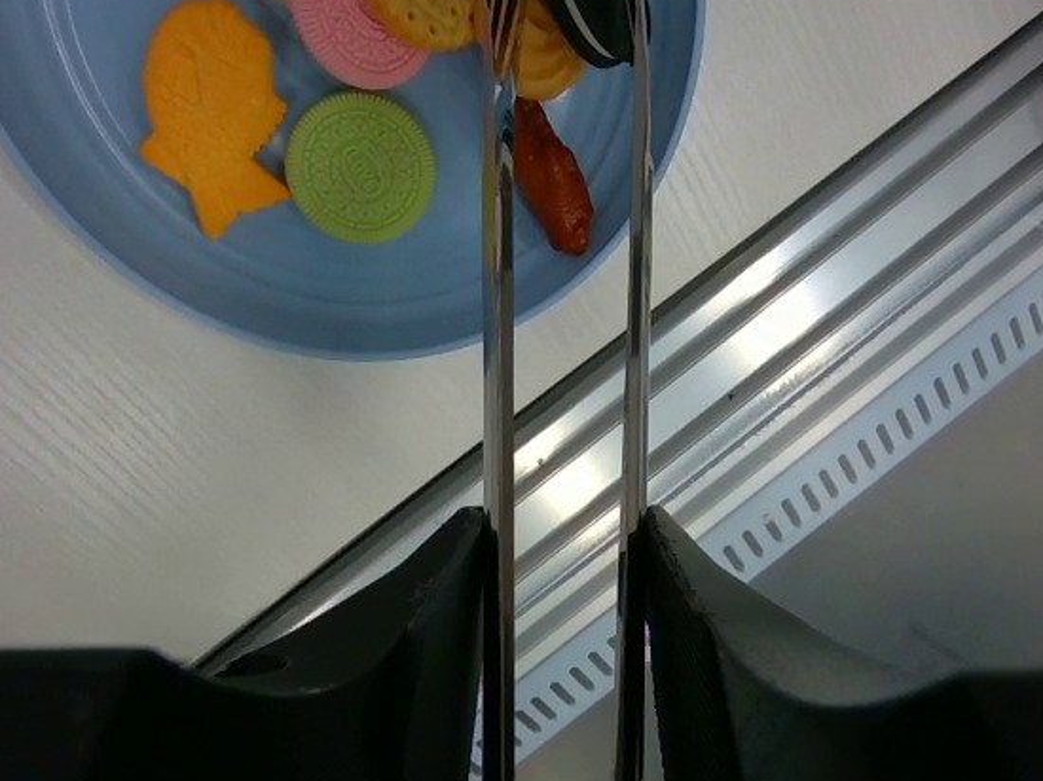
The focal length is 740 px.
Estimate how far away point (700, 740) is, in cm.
8.4
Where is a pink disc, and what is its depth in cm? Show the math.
Pixel: (342, 29)
Edge pixels: (316, 58), (369, 10)
Size in the image = sqrt((369 - 316)**2 + (58 - 10)**2) = 72 px
True size ~ 2.0 cm
Distance from the camera = focal length * true size / size in the image = 740 * 2.0 / 72 = 20.6 cm
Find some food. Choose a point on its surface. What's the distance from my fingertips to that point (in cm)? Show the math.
Where the fingertips would meet: at (560, 523), depth ~ 14.9 cm
Food: at (552, 184), depth ~ 23.3 cm
Forward = object depth - fingertip depth = 23.3 - 14.9 = 8.4 cm
Right of the fingertips ~ -0.2 cm
Down from the fingertips ~ -9.6 cm
Straight-line distance = sqrt(forward**2 + right**2 + down**2) = sqrt(8.4**2 + (-0.2)**2 + (-9.6)**2) = 12.8 cm
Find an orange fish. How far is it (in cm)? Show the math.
Pixel: (215, 105)
Edge pixels: (153, 120), (283, 114)
Size in the image = sqrt((283 - 153)**2 + (120 - 114)**2) = 130 px
True size ~ 3.4 cm
Distance from the camera = focal length * true size / size in the image = 740 * 3.4 / 130 = 19.4 cm
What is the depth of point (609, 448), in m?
0.300
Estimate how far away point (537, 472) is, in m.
0.295
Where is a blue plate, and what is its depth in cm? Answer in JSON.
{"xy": [46, 42], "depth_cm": 19.1}
